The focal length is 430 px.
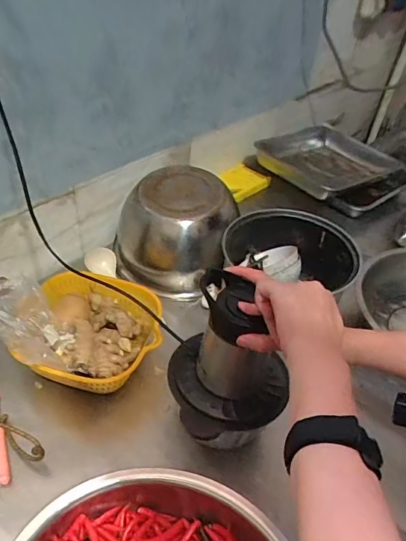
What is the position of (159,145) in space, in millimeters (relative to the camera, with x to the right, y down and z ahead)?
(-84, -217, 814)

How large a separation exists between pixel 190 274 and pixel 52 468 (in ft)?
1.277

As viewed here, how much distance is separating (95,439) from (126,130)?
0.516m

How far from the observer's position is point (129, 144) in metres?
0.779

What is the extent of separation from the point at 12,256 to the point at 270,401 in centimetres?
49.5

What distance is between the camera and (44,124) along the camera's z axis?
694 millimetres

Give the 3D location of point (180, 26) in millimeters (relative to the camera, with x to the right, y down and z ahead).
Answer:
(-42, -366, 728)

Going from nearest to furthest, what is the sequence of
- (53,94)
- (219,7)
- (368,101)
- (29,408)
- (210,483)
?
(210,483), (29,408), (53,94), (219,7), (368,101)

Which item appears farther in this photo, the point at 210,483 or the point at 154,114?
the point at 154,114

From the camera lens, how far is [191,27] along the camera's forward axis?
2.422 ft

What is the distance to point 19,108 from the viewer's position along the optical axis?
0.662 metres

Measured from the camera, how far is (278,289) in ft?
1.409

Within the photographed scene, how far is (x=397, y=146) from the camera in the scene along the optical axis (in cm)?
102.4

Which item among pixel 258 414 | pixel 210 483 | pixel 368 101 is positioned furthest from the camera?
pixel 368 101

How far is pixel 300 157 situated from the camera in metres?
0.919

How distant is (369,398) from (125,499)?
386 millimetres

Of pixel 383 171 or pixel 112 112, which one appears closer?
pixel 112 112

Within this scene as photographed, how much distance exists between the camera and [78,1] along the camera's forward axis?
2.123 ft

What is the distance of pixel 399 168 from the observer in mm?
898

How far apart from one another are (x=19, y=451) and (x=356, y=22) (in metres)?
0.860

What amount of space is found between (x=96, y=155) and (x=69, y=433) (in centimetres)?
46.5

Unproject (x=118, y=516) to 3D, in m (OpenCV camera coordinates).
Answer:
(-0.096, 0.280, 0.442)

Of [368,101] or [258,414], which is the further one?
[368,101]
